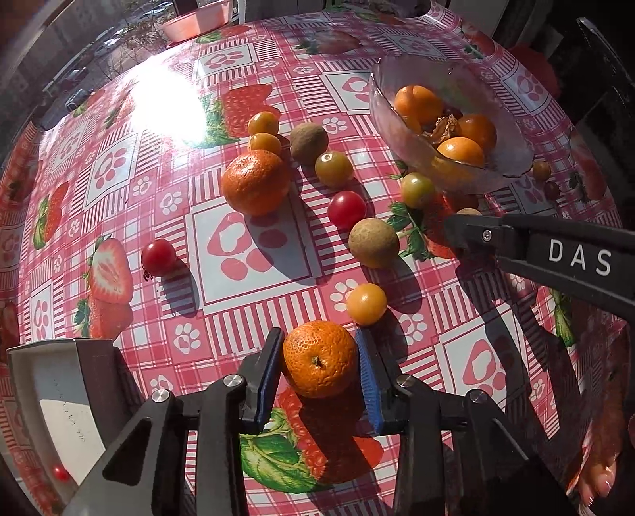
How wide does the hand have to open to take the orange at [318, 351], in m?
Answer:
0.032 m
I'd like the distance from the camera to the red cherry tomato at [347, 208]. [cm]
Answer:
12.6 cm
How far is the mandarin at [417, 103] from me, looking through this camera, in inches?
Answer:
5.2 in
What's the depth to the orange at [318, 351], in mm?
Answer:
97 mm
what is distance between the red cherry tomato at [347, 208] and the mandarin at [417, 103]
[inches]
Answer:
4.0 in
